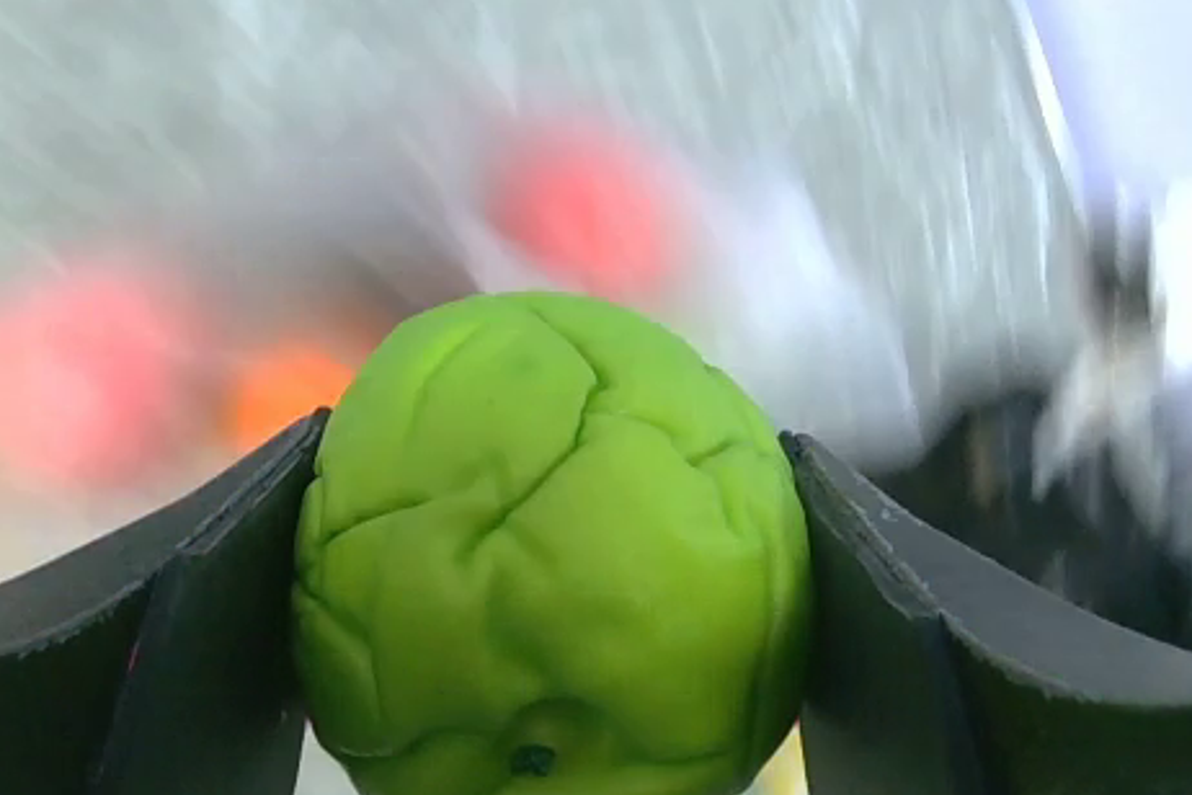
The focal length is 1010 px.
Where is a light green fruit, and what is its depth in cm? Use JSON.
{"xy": [543, 558], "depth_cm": 10.2}
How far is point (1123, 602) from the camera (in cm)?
28.2
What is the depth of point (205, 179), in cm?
37.7
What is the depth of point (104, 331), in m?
0.35
